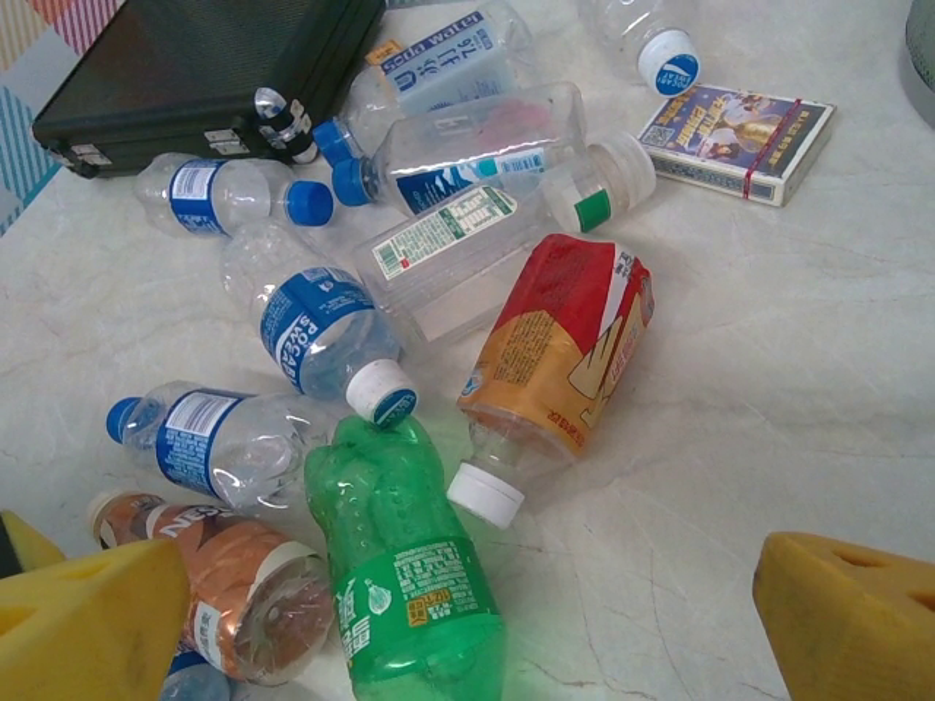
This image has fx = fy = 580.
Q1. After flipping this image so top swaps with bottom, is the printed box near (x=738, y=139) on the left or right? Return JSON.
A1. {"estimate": "right"}

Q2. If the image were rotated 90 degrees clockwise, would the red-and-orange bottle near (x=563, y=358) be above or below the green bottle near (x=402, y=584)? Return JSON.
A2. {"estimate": "below"}

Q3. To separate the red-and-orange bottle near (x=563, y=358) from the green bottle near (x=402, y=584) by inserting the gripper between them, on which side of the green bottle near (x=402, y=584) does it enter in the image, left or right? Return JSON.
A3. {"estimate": "right"}

